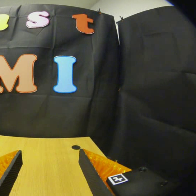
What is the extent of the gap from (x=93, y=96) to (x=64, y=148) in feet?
1.487

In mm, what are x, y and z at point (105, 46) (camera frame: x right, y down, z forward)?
(98, -470, 906)

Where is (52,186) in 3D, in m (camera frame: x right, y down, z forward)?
(-0.120, 0.357, 0.290)

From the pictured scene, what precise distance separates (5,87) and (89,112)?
627 mm

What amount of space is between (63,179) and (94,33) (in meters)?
1.143

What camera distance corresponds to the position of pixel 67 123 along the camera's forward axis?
800 millimetres

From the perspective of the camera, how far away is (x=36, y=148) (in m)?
0.531

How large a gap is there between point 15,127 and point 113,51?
1.033m

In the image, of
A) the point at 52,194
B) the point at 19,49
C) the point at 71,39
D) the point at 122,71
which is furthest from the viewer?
the point at 122,71

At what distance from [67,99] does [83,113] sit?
16.1 cm

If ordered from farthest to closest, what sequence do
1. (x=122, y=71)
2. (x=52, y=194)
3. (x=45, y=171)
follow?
1. (x=122, y=71)
2. (x=45, y=171)
3. (x=52, y=194)

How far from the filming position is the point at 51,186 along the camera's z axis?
0.941 feet

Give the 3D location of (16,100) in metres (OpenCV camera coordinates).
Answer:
(-0.521, 0.005, 0.638)

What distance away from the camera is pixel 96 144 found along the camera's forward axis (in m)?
0.929

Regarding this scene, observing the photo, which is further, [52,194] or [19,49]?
[19,49]

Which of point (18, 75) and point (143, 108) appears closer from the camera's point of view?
point (18, 75)

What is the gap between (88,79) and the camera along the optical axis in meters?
0.851

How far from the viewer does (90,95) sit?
853 millimetres

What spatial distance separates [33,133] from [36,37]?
800 mm

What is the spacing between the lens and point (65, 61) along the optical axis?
78.0 cm

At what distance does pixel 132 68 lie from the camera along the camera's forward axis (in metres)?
0.905

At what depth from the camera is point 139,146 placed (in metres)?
0.762
